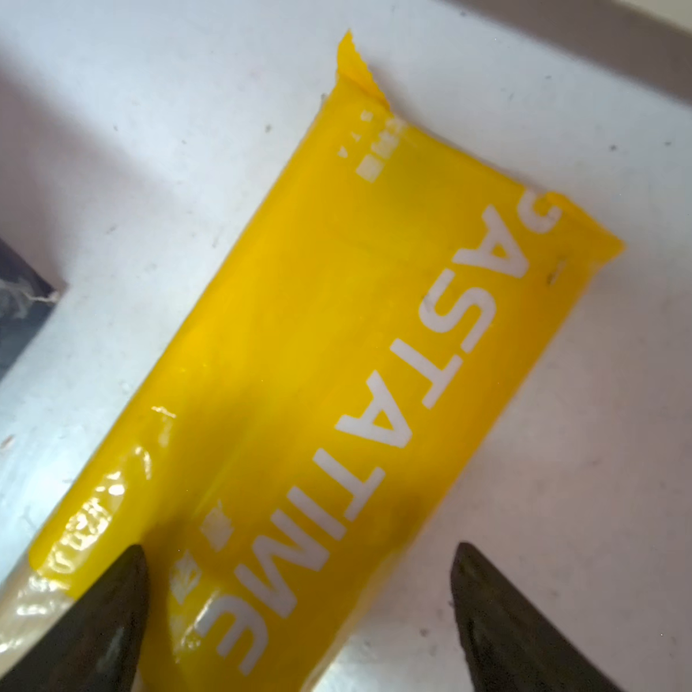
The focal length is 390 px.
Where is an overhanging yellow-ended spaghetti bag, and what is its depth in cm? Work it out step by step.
Location: (394, 289)
Opposite edges: (153, 369), (414, 535)
Apparent span = √((414 - 153)² + (535 - 369)²) = 309 px
Physical span ≈ 7.5 cm
Distance from the camera = focal length × physical span / apparent span = 390 × 7.5 / 309 = 9.5 cm
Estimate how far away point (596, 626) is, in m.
0.108
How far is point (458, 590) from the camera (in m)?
0.090
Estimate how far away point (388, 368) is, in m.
0.093
